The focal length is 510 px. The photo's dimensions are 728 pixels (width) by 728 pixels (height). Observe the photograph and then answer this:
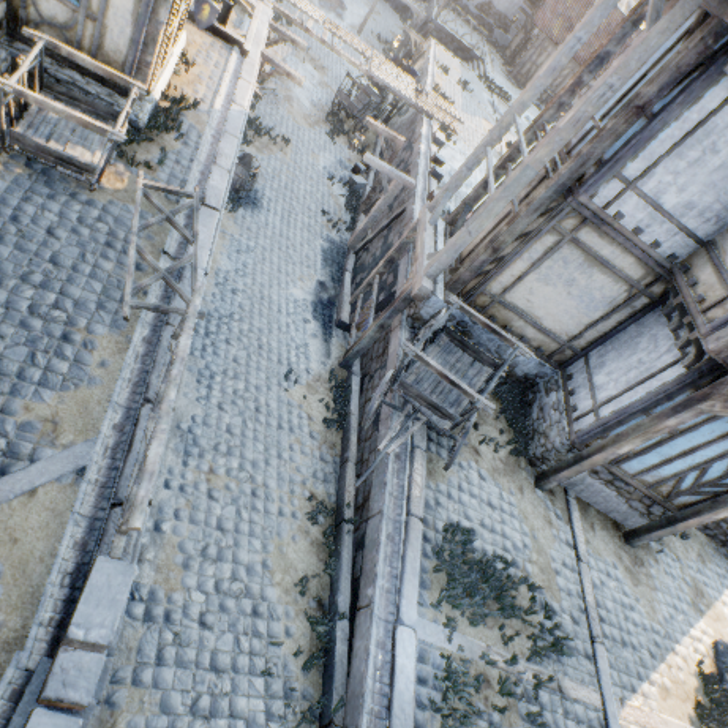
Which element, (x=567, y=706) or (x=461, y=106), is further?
(x=461, y=106)

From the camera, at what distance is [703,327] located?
8.24 metres

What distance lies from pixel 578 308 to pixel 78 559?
970cm

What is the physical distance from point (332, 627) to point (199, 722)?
224 cm

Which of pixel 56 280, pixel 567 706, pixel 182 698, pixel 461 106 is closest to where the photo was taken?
pixel 182 698

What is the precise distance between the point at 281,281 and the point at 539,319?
7.00 metres

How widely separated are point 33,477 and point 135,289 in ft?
10.4

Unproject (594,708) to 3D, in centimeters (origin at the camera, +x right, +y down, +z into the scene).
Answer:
(360, 543, 806)

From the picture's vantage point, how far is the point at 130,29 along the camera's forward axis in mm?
8692

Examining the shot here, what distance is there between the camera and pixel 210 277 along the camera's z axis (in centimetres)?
1245

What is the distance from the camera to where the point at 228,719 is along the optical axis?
6.04 m

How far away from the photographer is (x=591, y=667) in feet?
27.9

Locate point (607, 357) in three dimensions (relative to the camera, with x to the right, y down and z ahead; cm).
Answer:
(498, -12, 1076)

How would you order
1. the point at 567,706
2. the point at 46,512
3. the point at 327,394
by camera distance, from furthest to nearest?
the point at 327,394, the point at 567,706, the point at 46,512

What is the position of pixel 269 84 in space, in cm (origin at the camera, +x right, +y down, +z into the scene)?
(-412, -1191, 2166)

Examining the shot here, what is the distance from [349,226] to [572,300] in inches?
391

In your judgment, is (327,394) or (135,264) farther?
(327,394)

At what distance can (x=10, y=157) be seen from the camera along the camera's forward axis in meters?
7.66

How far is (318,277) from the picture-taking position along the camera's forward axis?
15.6 metres

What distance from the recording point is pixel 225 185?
10.1m

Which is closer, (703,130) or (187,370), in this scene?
(703,130)

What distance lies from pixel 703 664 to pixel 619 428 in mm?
5142

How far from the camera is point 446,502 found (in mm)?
8771
